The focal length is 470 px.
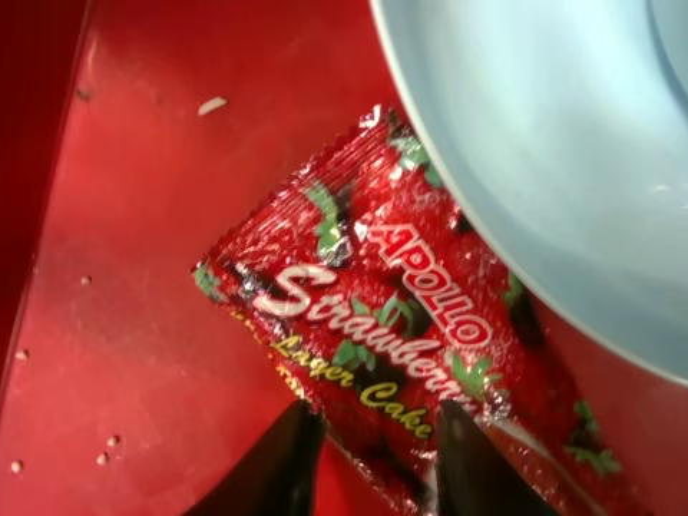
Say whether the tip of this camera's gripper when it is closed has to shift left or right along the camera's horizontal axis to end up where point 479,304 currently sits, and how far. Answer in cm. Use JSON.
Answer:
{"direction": "right", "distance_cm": 2.2}

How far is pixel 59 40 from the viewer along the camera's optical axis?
0.322ft

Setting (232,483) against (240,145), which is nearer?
(232,483)

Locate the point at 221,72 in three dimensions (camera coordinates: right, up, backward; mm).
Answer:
(-25, 39, -100)

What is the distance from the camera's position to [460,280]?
0.306 ft

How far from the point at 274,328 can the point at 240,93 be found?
0.050 meters

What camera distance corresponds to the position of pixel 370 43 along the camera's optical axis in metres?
0.096

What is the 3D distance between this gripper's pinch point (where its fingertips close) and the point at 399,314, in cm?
2.3

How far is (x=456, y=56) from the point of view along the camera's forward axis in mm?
88

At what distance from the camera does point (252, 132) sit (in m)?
0.101

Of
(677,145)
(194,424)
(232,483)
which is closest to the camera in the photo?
(232,483)

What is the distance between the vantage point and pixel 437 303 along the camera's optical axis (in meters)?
0.096

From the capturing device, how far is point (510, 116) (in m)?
0.091

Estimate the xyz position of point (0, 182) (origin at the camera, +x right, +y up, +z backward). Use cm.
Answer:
(-7.0, 1.5, -10.0)

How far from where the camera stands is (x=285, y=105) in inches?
3.92

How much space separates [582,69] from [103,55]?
0.099 m

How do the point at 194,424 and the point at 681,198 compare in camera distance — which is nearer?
the point at 681,198

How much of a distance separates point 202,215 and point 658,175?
0.098 m

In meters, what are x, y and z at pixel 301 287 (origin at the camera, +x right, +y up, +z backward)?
(-0.009, -0.006, -0.098)

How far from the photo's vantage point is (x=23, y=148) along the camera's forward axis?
0.101 meters

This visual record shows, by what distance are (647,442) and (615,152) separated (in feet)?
0.224

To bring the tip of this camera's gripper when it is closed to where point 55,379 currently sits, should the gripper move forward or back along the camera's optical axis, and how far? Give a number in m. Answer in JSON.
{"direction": "forward", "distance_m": 0.019}

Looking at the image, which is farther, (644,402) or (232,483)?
(644,402)

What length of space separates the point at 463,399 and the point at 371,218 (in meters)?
0.046

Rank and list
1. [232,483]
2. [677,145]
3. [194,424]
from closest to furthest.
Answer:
[232,483]
[677,145]
[194,424]

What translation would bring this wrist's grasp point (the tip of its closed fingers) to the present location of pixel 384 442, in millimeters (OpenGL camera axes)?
(2, -6, -5)
